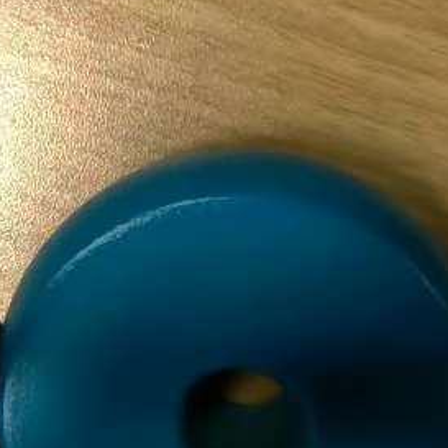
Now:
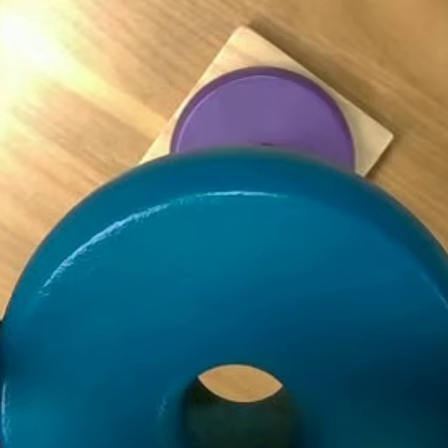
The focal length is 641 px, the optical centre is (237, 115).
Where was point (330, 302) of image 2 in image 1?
moved
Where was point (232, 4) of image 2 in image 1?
out of view
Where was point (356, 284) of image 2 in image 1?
moved
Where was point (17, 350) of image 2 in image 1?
on the gripper
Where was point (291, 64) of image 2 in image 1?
out of view
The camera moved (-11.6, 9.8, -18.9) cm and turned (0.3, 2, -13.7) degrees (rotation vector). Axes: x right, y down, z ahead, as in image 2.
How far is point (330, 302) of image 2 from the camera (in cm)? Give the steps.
Match in image 1: it moved, so can't triangulate
Depth by eye ≈ 7.7 cm
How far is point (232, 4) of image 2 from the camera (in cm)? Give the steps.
Match in image 1: out of view, so can't triangulate
Depth by eye ≈ 29.4 cm
